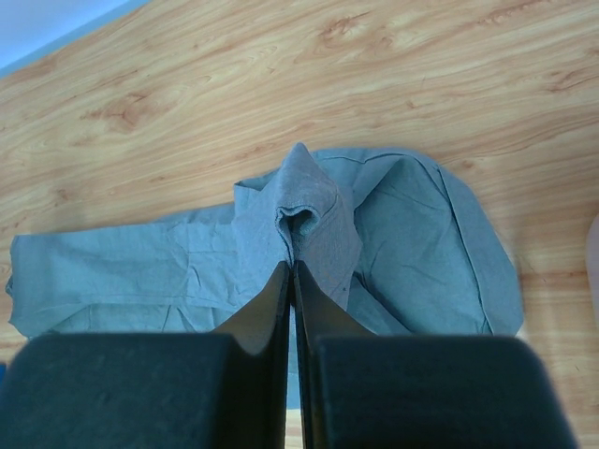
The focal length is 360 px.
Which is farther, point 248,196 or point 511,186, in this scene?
point 248,196

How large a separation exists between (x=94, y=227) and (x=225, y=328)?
1.679ft

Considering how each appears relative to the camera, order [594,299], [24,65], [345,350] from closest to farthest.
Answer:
[345,350] → [594,299] → [24,65]

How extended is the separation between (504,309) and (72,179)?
58.3 centimetres

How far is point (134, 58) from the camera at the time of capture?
0.515 meters

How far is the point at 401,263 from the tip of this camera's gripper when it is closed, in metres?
0.208

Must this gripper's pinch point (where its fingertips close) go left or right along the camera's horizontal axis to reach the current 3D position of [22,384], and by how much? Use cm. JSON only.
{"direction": "left", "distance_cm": 2.3}

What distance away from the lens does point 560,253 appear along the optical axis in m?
0.309

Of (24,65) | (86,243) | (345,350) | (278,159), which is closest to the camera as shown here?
(345,350)

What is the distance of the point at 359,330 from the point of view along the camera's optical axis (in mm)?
81

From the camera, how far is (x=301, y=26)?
420 mm

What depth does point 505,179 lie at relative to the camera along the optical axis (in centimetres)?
33.0

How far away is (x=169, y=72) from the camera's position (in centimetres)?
48.8

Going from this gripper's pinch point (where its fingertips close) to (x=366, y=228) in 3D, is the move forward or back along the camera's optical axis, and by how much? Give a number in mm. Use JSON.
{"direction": "forward", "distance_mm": 198}

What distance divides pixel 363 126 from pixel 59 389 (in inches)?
15.04

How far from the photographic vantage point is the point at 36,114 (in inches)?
23.08

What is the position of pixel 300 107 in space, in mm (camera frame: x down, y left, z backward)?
(-132, -6, -411)

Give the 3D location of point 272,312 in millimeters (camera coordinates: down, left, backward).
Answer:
(23, 6, -93)

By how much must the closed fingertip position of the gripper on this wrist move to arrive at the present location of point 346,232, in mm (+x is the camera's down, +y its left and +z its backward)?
(-15, -30, -57)

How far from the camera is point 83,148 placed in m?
0.538

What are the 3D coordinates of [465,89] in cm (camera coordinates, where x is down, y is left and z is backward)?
(-13.0, -16.5, -34.8)

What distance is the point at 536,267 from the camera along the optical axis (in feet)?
1.033

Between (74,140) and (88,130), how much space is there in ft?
0.103

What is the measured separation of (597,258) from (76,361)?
0.376 m

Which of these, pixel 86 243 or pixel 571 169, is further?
pixel 86 243

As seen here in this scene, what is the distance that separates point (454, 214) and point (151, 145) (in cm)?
38.9

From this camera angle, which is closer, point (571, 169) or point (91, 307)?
point (571, 169)
